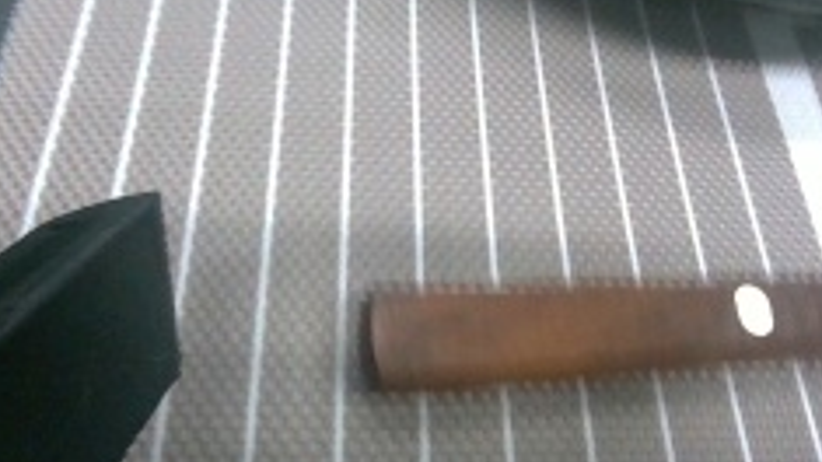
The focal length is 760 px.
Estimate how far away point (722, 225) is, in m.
0.142
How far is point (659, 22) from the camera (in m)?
0.168
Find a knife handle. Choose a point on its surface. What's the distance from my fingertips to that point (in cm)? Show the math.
Where the fingertips would meet: at (544, 243), depth ≈ 11.2 cm
Knife handle: at (634, 327), depth ≈ 11.5 cm
Ahead = object depth − fingertip depth = 11.5 − 11.2 = 0.3 cm
Right of the fingertips ≈ 1.4 cm
Down from the fingertips ≈ 1.3 cm
Distance = √(ahead² + right² + down²) = √(0.3² + 1.4² + 1.3²) = 1.9 cm
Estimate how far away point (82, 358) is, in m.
0.071
